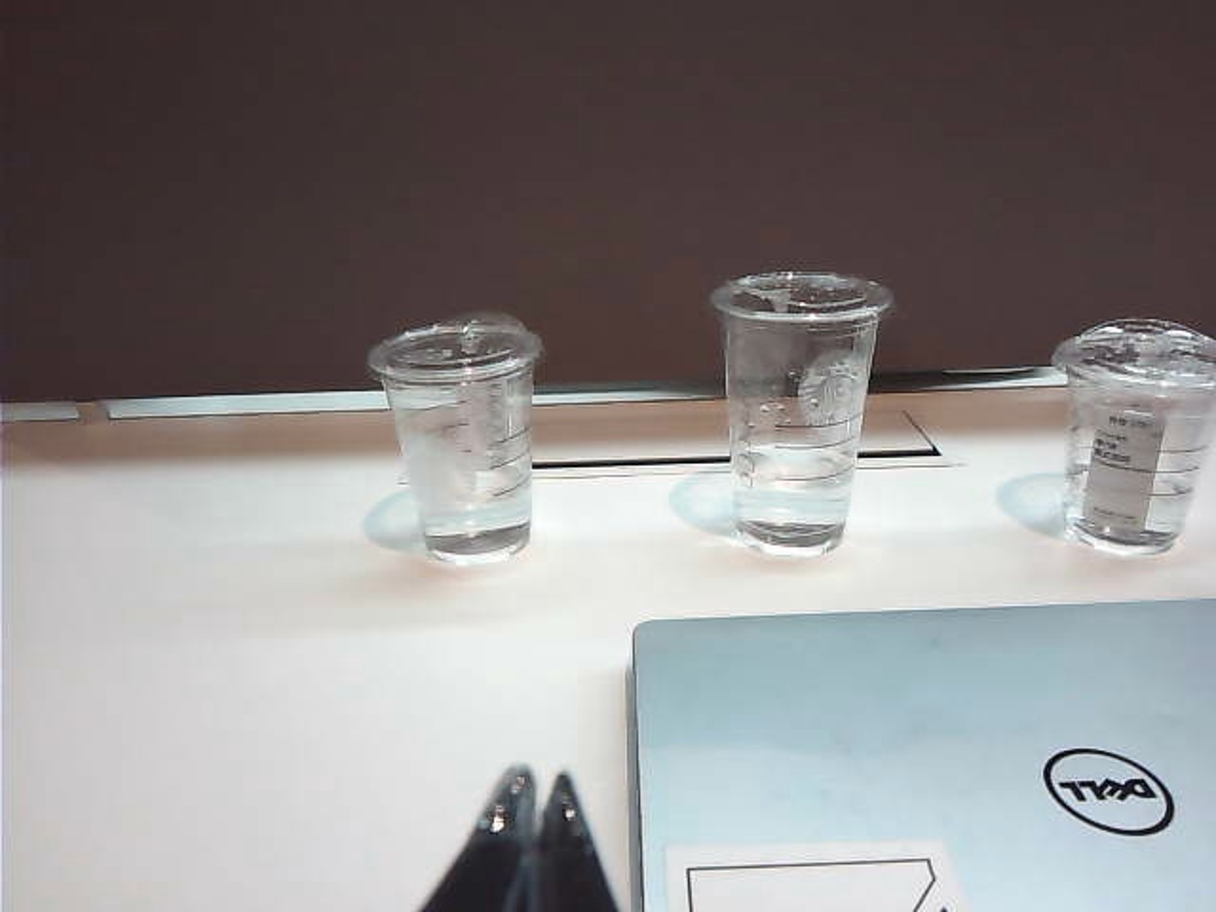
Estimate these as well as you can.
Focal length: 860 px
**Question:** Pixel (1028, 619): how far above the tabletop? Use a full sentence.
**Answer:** Pixel (1028, 619) is 19 millimetres above the tabletop.

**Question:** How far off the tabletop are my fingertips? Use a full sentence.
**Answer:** The tool tip's height over the tabletop is 180 millimetres.

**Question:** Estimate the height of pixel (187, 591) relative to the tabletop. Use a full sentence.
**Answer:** Pixel (187, 591) is 0 millimetres above the tabletop.

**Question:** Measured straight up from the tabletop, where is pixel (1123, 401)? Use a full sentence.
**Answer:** Pixel (1123, 401) is 92 millimetres above the tabletop.

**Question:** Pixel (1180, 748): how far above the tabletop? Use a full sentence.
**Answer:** Measured up from the tabletop, pixel (1180, 748) is at 19 millimetres.

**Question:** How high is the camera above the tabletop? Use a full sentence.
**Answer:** The lens's height over the tabletop is 252 millimetres.

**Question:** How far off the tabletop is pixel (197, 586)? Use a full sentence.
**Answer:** Relative to the tabletop, the height of pixel (197, 586) is 0 millimetres.

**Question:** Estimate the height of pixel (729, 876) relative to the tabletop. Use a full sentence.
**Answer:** Pixel (729, 876) is 20 millimetres above the tabletop.

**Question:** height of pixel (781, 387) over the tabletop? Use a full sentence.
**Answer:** Pixel (781, 387) is 105 millimetres above the tabletop.

